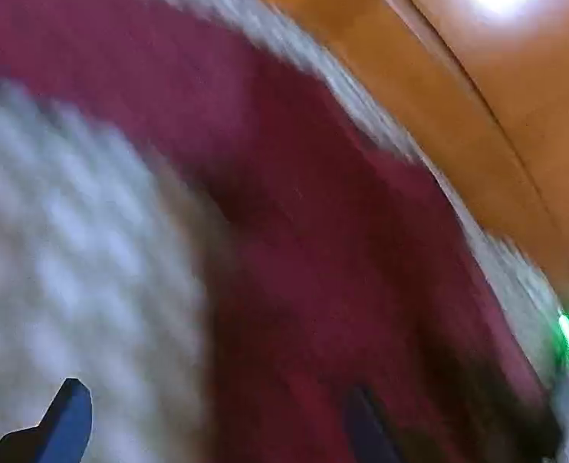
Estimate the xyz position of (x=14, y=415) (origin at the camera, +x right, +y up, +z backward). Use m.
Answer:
(-0.082, -0.056, -0.119)

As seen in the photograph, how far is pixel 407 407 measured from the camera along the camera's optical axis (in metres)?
0.30

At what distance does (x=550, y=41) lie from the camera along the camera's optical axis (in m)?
0.53

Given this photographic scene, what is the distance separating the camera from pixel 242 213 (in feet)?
0.88

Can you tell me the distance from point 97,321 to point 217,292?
0.07m

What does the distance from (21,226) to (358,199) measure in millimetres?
291

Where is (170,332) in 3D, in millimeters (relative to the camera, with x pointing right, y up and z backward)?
(-47, -42, -189)

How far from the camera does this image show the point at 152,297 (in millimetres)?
189

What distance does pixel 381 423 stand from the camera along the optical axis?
0.09 meters

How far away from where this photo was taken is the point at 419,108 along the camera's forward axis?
637mm

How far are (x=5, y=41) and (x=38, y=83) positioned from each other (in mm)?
31

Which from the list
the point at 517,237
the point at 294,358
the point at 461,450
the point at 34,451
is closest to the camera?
the point at 34,451

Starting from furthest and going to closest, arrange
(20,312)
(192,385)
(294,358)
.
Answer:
1. (294,358)
2. (192,385)
3. (20,312)

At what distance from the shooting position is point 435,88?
607 millimetres

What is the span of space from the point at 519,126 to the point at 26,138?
0.69 m

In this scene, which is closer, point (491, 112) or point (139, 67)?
point (139, 67)

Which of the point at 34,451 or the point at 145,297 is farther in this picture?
the point at 145,297

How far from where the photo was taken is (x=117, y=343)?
16.5cm

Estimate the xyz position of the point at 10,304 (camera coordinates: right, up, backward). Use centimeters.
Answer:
(-9.1, -2.3, -13.8)

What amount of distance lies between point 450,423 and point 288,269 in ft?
0.61

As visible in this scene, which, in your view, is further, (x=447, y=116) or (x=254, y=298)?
(x=447, y=116)

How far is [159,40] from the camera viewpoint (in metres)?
0.29

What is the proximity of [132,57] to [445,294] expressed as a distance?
351mm
